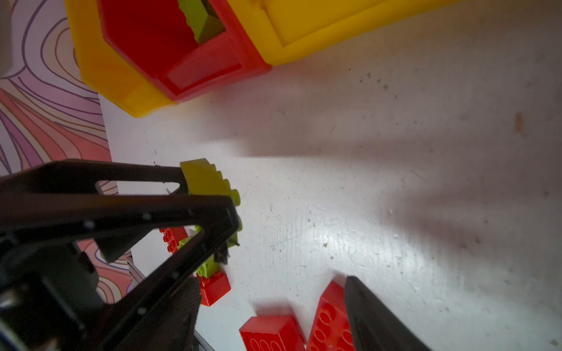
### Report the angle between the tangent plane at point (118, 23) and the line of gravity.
approx. 0°

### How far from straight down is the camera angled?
approx. 39°

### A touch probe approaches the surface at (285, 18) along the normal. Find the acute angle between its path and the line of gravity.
approx. 44°

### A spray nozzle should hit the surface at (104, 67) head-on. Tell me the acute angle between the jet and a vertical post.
approx. 88°

